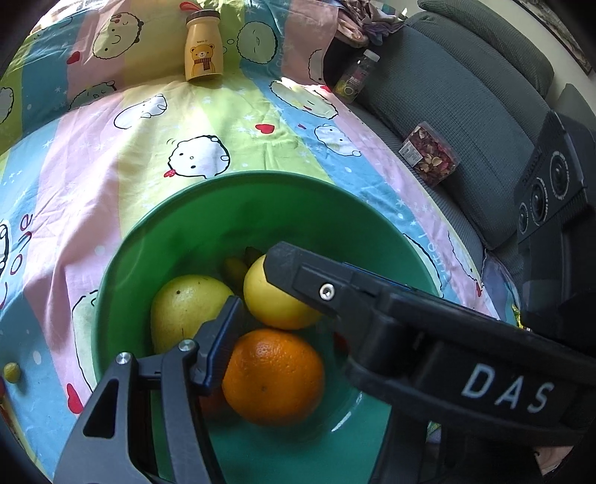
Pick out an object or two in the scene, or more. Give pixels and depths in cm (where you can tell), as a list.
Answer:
- yellow bear-print bottle (203,47)
- green bowl (123,261): 8.7 cm
- yellow-green fruit (186,309): 10.6 cm
- drink bottle (356,76): 44.5 cm
- grey sofa (466,93): 37.2 cm
- round yellow citrus (276,302): 10.8 cm

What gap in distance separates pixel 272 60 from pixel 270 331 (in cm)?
54.3

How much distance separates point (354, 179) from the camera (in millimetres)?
308

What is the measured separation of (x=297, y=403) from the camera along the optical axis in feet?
0.330

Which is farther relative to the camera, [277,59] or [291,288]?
[277,59]

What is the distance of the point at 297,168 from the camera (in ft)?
0.873

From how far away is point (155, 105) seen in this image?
0.215m

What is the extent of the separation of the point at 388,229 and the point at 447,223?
33.5 centimetres

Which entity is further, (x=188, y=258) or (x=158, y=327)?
(x=188, y=258)

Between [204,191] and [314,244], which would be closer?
[204,191]

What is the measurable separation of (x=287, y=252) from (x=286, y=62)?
0.541 metres

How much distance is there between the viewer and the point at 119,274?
0.084 metres

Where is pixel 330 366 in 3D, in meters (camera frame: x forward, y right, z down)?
(0.164, 0.025, 0.098)

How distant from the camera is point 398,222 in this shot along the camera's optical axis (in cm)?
30.5

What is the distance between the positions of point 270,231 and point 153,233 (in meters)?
0.096

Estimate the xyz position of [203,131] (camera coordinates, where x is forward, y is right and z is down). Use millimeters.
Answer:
(232, -114, -134)

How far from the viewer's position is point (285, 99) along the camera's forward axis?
361 mm

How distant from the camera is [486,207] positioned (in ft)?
1.362
